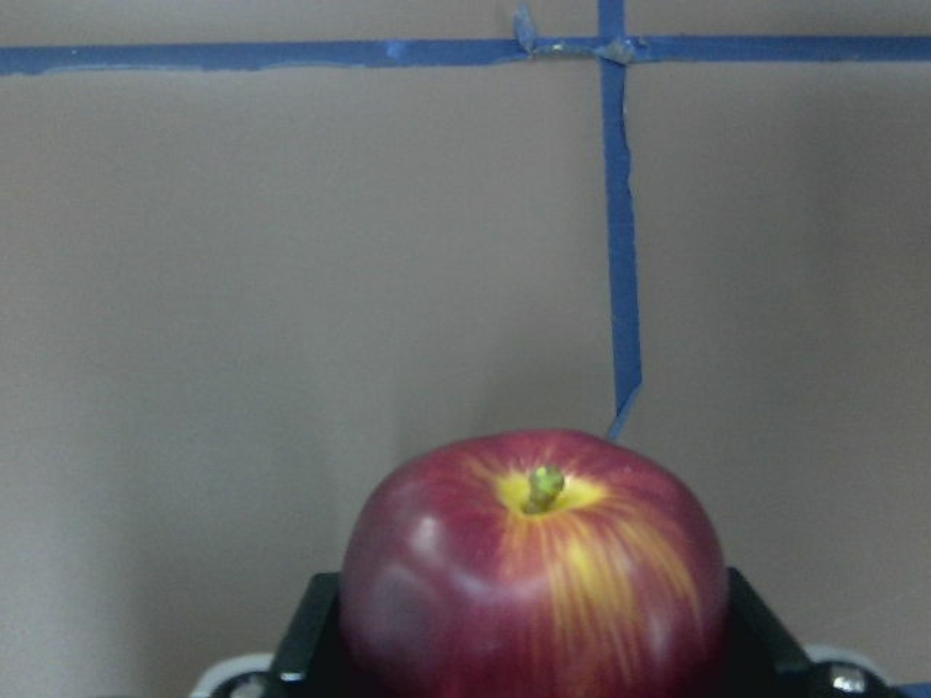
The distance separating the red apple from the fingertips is 0.029 meters.
